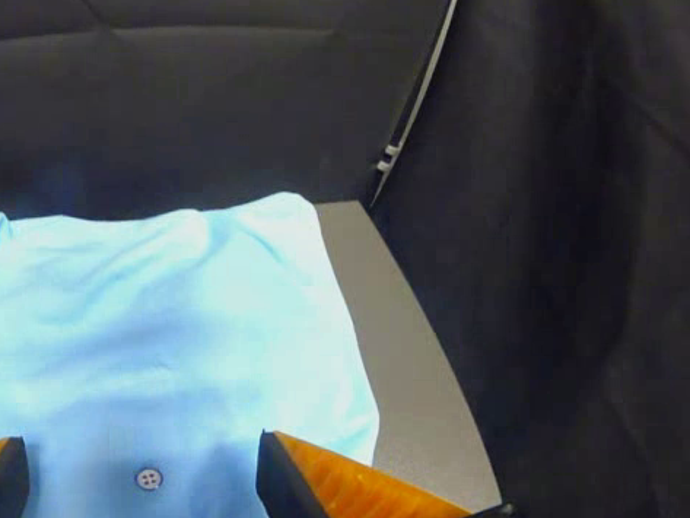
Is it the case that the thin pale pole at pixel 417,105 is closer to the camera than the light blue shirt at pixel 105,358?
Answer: No
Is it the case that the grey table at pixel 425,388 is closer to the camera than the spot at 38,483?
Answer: No
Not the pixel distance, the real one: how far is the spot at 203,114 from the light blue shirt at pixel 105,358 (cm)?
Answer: 52.2 centimeters
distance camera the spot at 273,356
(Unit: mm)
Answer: 185 millimeters
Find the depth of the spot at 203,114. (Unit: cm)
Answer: 60.2 centimeters
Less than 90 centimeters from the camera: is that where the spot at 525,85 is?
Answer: Yes
